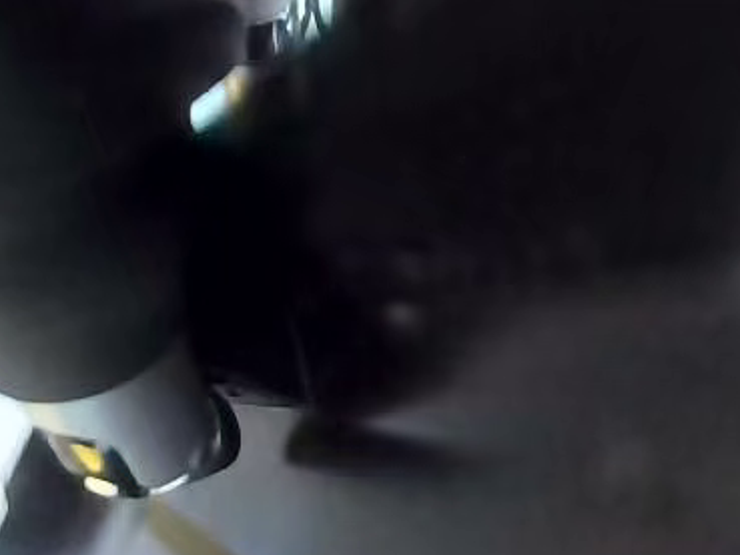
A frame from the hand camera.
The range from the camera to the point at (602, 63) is 0.089 meters.
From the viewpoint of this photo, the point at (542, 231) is 0.094 meters away.
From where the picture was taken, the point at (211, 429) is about 0.095 meters away.
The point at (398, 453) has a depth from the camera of 0.106 meters.
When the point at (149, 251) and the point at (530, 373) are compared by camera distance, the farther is the point at (530, 373).
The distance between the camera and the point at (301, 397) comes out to 0.115 meters.
